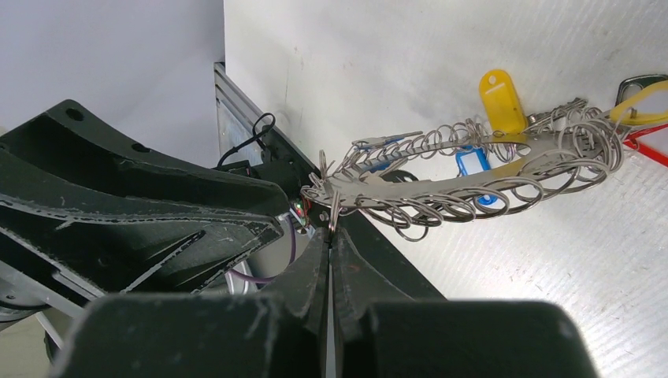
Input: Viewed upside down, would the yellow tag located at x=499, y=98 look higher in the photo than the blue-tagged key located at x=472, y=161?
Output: No
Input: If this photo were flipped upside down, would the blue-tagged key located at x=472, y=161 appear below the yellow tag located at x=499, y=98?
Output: No
